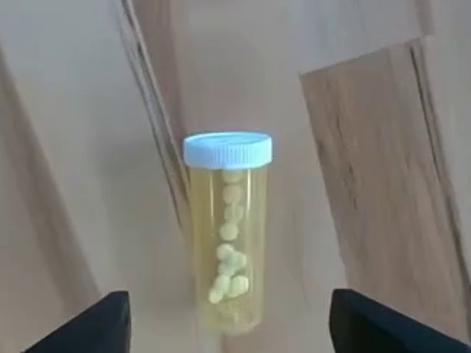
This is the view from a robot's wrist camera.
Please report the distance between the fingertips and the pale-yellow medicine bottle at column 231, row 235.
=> roughly 2.0 in
